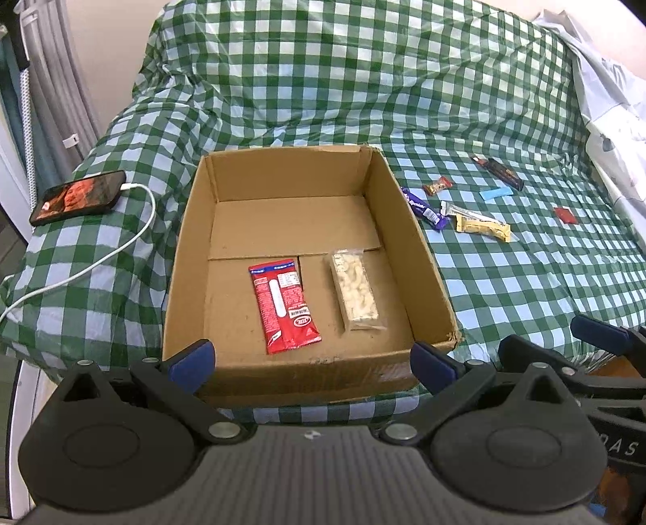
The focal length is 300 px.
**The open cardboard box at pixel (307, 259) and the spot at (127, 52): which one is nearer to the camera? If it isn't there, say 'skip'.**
The open cardboard box at pixel (307, 259).

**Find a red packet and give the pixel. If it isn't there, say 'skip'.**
(285, 305)

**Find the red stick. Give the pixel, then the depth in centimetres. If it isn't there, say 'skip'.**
skip

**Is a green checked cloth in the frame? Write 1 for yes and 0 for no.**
1

